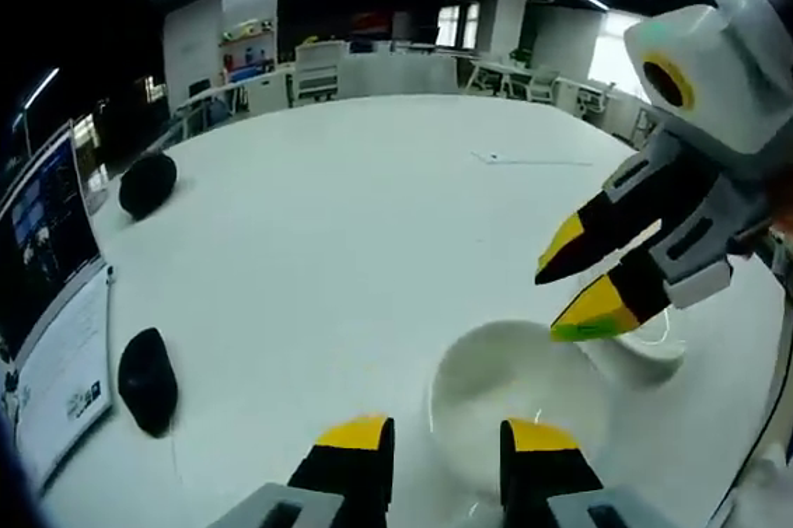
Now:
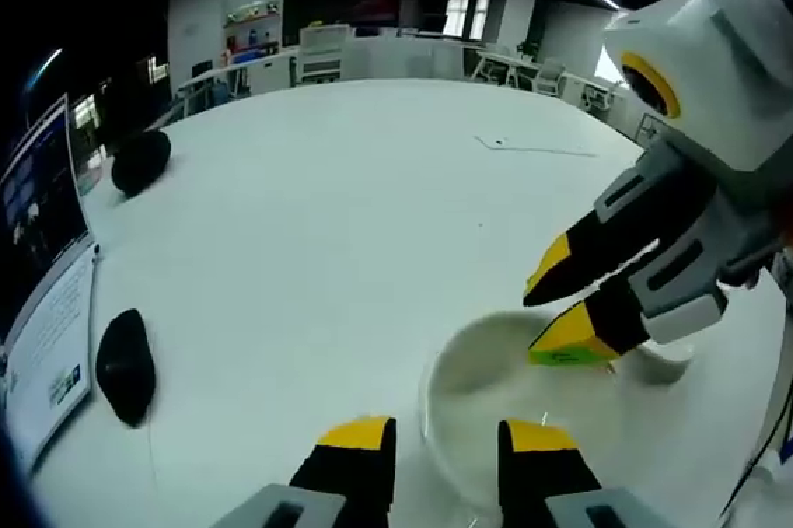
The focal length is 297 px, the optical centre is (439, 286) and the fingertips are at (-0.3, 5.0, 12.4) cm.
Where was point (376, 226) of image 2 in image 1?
[379, 244]
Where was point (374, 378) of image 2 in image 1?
[381, 383]
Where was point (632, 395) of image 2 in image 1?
[625, 393]
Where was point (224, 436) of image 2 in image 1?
[243, 443]
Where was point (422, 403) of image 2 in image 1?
[426, 403]
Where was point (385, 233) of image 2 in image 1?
[389, 251]
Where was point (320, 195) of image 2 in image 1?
[325, 216]
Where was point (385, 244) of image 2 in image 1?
[389, 261]
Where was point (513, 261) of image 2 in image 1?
[509, 270]
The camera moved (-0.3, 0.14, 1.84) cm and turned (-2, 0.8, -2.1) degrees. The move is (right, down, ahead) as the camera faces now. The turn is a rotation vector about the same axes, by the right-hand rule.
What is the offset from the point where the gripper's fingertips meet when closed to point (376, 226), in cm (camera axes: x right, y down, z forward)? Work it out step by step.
Match in image 1: (379, 244)
Lens distortion: small
Corrected for the turn = (379, 244) rotated by (2, -0.8, 2.1) degrees = (376, 231)
Disparity in y = 231 - 226 = 5 px, too small to triangulate
Estimated depth ~ 27.2 cm
Right of the camera ~ -6.0 cm
Down from the camera ~ -5.7 cm
Offset = (right, down, depth) - fingertips = (-6.0, -5.7, 27.2) - (-0.3, 5.0, 12.4) = (-5.7, -10.7, 14.8) cm
Would closing now pinch that exact spot? no
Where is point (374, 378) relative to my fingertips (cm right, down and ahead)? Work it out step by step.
Match in image 1: (381, 383)
Lens distortion: small
Corrected for the turn = (381, 383) rotated by (2, -0.8, 2.1) degrees = (374, 370)
Disparity in y = 370 - 378 = -8 px, too small to triangulate
Estimated depth ~ 17.8 cm
Right of the camera ~ -4.1 cm
Down from the camera ~ 5.8 cm
Offset = (right, down, depth) - fingertips = (-4.1, 5.8, 17.8) - (-0.3, 5.0, 12.4) = (-3.8, 0.8, 5.4) cm
Would closing now pinch that exact spot? no
